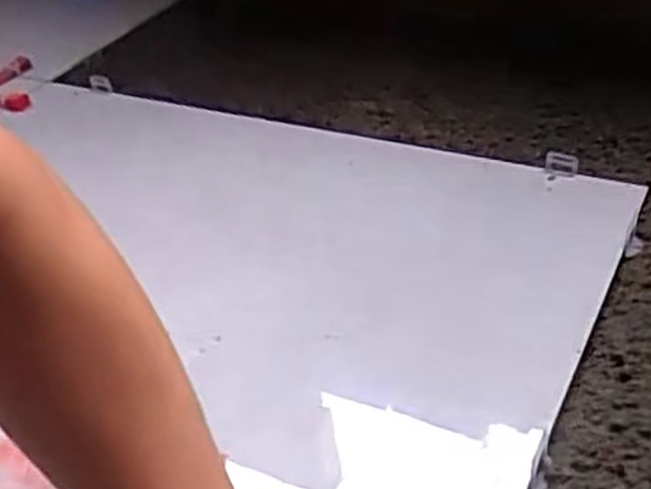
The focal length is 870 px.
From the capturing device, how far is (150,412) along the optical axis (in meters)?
0.368

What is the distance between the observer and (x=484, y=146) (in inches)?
34.73

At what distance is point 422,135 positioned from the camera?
35.44 inches

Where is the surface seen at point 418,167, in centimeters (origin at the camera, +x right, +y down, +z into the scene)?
(9.5, -7.9, 88.4)

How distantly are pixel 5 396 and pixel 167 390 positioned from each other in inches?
2.65

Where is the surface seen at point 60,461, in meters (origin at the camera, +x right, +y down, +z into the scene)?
(-0.111, 0.090, 0.371)

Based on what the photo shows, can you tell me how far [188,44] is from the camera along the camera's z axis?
4.004 ft

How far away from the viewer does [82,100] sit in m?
1.067

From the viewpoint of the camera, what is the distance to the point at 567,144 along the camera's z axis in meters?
0.869

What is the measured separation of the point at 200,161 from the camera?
100.8cm

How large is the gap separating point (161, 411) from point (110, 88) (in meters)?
0.744

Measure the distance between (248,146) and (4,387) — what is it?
628 mm

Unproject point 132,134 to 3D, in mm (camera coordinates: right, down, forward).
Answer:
(-233, -134, 1047)

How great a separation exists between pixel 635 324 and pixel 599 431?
0.365 ft

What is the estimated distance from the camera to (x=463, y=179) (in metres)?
0.862

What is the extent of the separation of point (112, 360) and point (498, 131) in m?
0.625

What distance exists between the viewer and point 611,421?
1.913ft

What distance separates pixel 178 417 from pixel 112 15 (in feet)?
3.497
